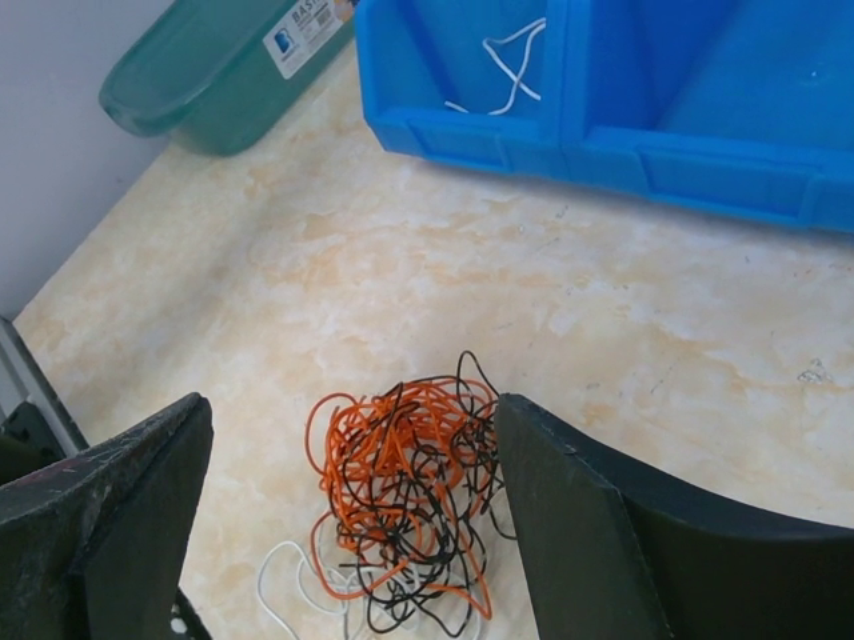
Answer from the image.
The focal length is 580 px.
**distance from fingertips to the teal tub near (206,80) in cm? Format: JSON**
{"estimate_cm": 44.0}

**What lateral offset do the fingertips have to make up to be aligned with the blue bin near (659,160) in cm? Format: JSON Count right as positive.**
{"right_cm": 13.9}

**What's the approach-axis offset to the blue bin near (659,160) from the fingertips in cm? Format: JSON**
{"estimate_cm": 15.1}

